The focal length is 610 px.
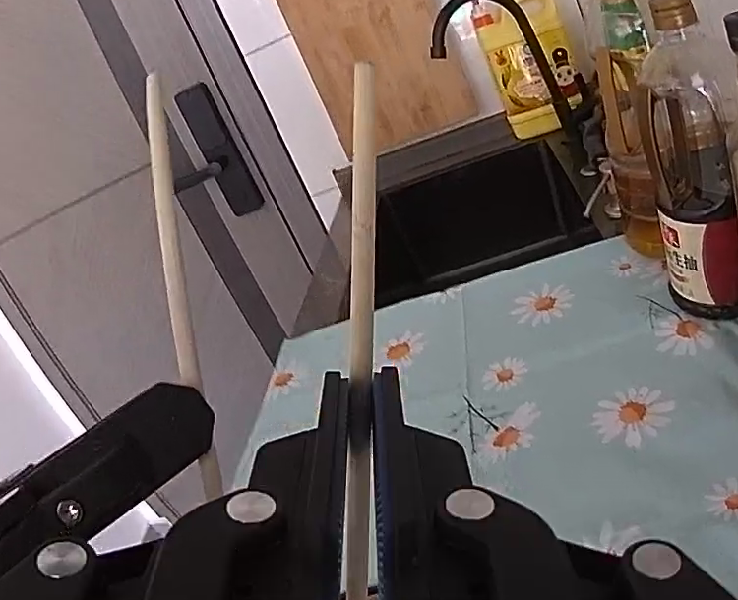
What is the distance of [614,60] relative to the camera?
1.578 ft

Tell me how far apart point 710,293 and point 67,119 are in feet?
4.008

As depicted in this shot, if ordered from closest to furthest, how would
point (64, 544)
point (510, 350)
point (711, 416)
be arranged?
1. point (64, 544)
2. point (711, 416)
3. point (510, 350)

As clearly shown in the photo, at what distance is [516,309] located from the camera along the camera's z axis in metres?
0.593

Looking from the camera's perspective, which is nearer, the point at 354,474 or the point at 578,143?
the point at 354,474

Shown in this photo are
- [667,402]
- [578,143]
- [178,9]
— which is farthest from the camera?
[178,9]

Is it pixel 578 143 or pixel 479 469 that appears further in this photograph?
pixel 578 143

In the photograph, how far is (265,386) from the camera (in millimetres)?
1458

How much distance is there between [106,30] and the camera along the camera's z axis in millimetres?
1035

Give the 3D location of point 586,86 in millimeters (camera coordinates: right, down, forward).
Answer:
(343, -327, 857)

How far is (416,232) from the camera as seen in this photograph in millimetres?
1077

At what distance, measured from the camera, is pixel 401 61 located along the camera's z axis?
988 mm

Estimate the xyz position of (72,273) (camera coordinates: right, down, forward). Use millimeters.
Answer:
(-717, -51, 1342)

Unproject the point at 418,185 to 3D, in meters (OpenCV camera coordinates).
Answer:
(0.087, -0.198, 1.035)

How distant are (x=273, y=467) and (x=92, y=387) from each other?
1.626 metres

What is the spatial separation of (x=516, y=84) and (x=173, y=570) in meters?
1.003

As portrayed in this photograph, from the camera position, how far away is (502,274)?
65.8 cm

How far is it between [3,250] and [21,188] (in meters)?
0.201

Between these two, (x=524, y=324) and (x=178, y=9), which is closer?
(x=524, y=324)

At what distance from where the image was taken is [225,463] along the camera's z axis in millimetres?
1631

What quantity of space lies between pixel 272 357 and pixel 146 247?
0.388 m

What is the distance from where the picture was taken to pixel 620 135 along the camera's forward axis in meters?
0.506

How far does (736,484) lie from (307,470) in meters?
0.346
